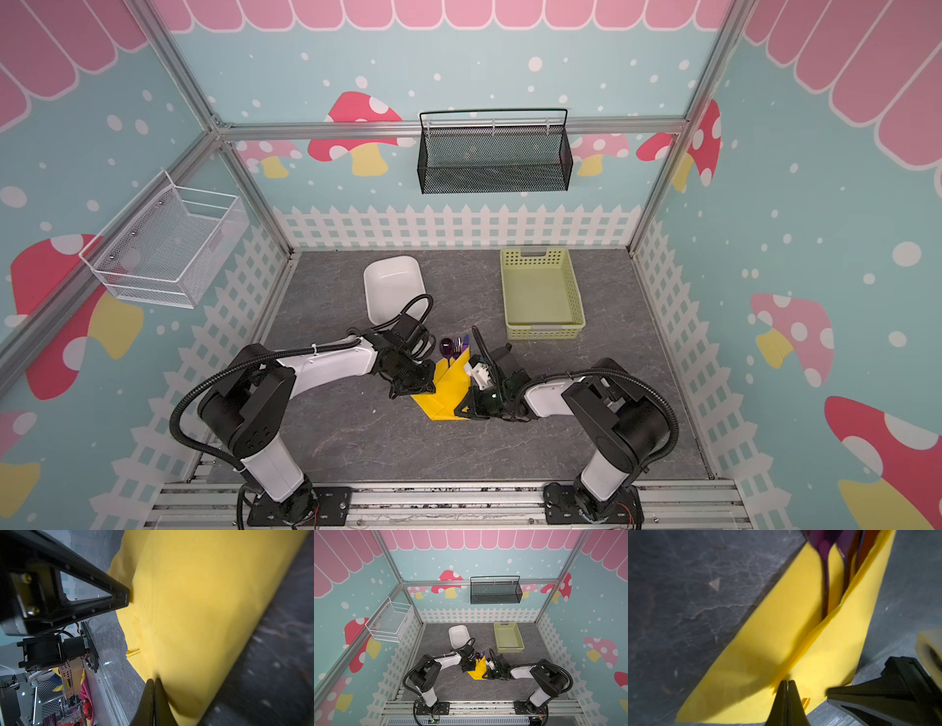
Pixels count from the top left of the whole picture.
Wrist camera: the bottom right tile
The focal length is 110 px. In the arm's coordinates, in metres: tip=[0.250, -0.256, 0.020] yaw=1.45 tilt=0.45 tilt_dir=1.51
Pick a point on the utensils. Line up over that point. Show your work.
Utensils: at (826, 581)
Going straight down, the gripper lands at: (783, 682)
Gap right in the image ≈ 0.034 m
Gap up in the image ≈ 0.079 m
Image right, in the arm's axes = (cos(yaw), sin(yaw)) = (cos(1.45), sin(1.45)) = (0.121, 0.993)
Image up, in the arm's axes = (-sin(yaw), cos(yaw)) = (-0.993, 0.121)
Move = gap right × image right + gap up × image up = 0.034 × (0.121, 0.993) + 0.079 × (-0.993, 0.121) = (-0.074, 0.043) m
Target = tip + move = (0.250, -0.256) + (-0.074, 0.043) = (0.176, -0.213) m
Distance to move = √((-0.074)² + 0.043²) = 0.086 m
Lined up to begin with (within 0.02 m)? 0.086 ≥ 0.02, so no
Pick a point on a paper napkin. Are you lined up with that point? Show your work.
Paper napkin: at (764, 640)
Going straight down, the gripper lands at: (783, 682)
Gap right in the image ≈ -0.013 m
Gap up in the image ≈ 0.044 m
Image right, in the arm's axes = (cos(yaw), sin(yaw)) = (cos(1.45), sin(1.45)) = (0.121, 0.993)
Image up, in the arm's axes = (-sin(yaw), cos(yaw)) = (-0.993, 0.121)
Move = gap right × image right + gap up × image up = -0.013 × (0.121, 0.993) + 0.044 × (-0.993, 0.121) = (-0.045, -0.008) m
Target = tip + move = (0.250, -0.256) + (-0.045, -0.008) = (0.205, -0.264) m
Distance to move = √((-0.045)² + (-0.008)²) = 0.046 m
Lined up (within 0.02 m)? 0.046 ≥ 0.02, so no
